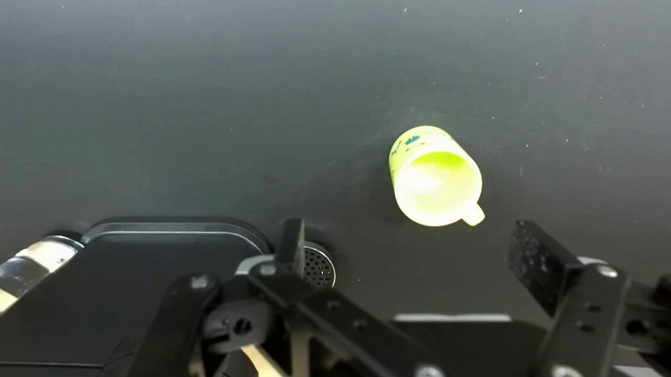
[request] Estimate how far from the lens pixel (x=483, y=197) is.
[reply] It's about 49.5 centimeters away.
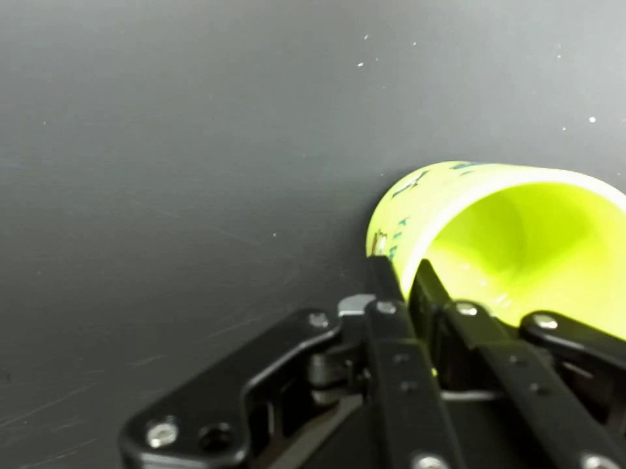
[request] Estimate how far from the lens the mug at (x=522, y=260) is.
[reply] It's about 22.9 centimeters away.
